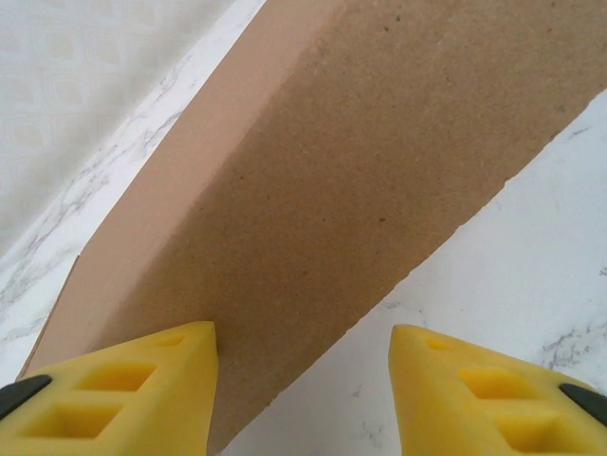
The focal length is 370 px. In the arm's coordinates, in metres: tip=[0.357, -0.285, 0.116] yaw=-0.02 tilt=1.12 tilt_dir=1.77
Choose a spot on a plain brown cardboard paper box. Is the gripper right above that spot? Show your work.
Plain brown cardboard paper box: pixel (357, 125)
Going straight down, the gripper lands at: (317, 349)
Offset right in the picture ≈ 0.027 m
Offset up in the picture ≈ 0.032 m
Picture right, in the arm's axes = (cos(yaw), sin(yaw)) = (cos(-0.02), sin(-0.02)) = (1.000, -0.020)
Picture up, in the arm's axes = (-sin(yaw), cos(yaw)) = (0.020, 1.000)
Move = offset right · picture right + offset up · picture up = 0.027 · (1.000, -0.020) + 0.032 · (0.020, 1.000) = (0.028, 0.031) m
Target = tip + move = (0.357, -0.285) + (0.028, 0.031) = (0.385, -0.254) m
Length of the move = √(0.028² + 0.031²) = 0.042 m
Lined up (within 0.02 m)? 0.042 ≥ 0.02, so no
